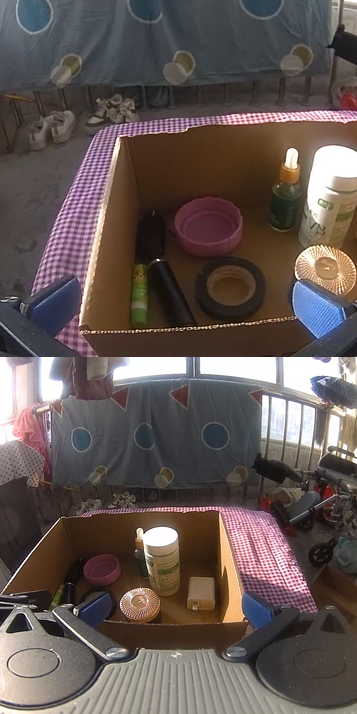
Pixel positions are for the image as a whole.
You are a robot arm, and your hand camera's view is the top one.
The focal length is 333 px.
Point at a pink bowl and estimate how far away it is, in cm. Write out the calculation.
Position in the image: (208, 226)
Endpoints: (171, 229), (242, 223)
Apparent size = sqrt((242 - 171)^2 + (229 - 223)^2) = 71 px
Actual size: about 7.1 cm
Distance from the camera = focal length * actual size / apparent size = 333 * 7.1 / 71 = 33.3 cm
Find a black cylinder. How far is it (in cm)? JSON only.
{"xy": [171, 300], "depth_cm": 27.2}
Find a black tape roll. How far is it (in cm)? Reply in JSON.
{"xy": [230, 287], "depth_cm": 29.1}
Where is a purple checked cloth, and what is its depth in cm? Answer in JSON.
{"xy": [63, 221], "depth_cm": 37.8}
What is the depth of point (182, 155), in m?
0.33
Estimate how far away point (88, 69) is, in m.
1.39
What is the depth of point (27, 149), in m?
1.40
